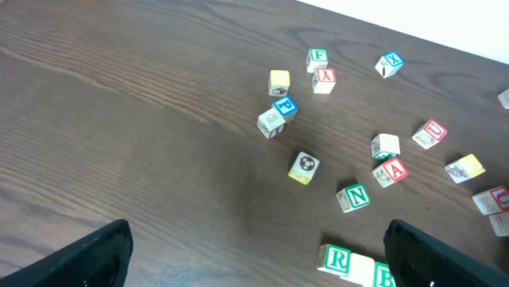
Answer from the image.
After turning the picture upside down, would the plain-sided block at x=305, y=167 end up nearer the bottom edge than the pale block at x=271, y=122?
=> no
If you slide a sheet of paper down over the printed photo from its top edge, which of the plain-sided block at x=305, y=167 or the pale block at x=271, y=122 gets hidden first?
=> the pale block
